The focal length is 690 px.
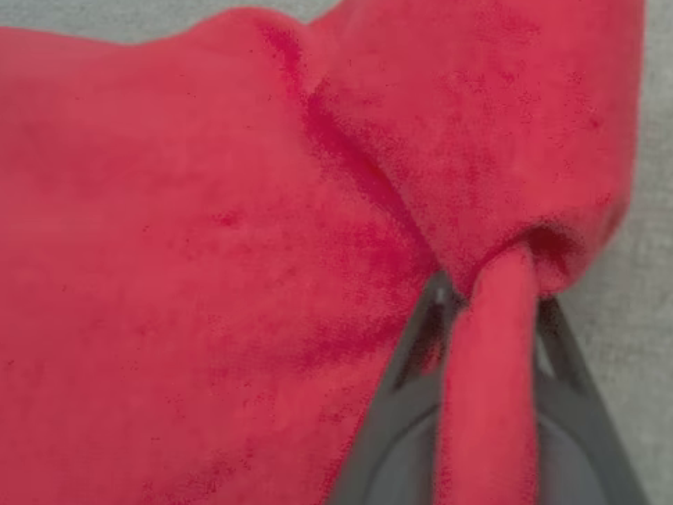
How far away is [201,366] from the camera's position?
108 mm

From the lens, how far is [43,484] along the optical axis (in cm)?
10.6

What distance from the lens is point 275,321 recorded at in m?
0.109

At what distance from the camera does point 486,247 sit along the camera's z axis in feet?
0.296

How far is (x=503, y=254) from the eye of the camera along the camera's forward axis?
9.0 cm
